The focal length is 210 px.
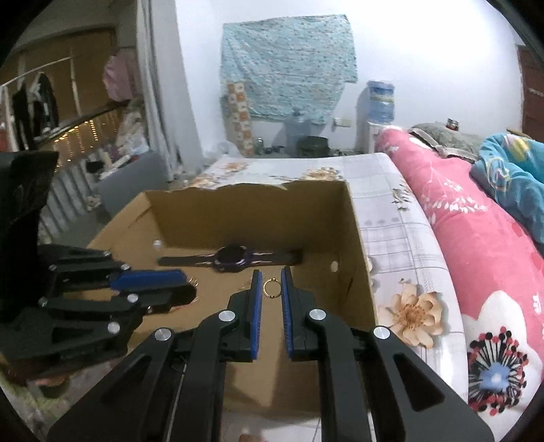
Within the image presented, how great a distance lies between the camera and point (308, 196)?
0.793 feet

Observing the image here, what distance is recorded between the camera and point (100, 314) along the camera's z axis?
0.07 meters

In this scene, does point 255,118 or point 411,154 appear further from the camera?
point 255,118

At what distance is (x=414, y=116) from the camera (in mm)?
1428

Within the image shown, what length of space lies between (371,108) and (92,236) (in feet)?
8.63

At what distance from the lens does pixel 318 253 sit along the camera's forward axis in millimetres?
289

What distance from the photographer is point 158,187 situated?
1.51 m

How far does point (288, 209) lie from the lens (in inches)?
10.16

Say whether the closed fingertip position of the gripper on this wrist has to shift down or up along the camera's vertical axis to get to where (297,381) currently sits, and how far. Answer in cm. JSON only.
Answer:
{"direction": "down", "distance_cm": 11.4}

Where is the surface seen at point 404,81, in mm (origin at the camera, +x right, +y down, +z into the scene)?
(1221, -1310, 1264)

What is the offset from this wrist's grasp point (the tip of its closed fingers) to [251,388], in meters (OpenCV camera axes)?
(-0.019, 0.123, 0.027)

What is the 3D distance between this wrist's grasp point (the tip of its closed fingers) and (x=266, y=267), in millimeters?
156

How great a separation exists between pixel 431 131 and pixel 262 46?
1784mm

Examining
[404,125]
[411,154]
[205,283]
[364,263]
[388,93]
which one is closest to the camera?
[364,263]

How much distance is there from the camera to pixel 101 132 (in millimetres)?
1733

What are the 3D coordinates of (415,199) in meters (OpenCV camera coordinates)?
(0.295, -0.052, 0.347)

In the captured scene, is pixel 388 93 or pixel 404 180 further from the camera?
pixel 388 93

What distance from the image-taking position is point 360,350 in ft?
0.21

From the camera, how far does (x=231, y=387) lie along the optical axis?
0.520 ft

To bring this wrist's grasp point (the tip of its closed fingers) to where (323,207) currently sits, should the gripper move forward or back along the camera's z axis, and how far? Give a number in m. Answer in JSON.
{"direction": "forward", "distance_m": 0.118}

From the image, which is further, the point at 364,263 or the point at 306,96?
the point at 306,96

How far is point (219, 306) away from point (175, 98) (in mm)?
1815

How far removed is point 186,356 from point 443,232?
0.38m

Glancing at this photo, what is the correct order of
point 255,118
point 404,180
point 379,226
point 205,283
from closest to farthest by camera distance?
1. point 205,283
2. point 379,226
3. point 404,180
4. point 255,118

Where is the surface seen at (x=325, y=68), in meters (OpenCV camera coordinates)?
(0.505, -1.430, 1.469)

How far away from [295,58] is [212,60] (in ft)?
2.67

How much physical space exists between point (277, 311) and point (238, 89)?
199.2 cm
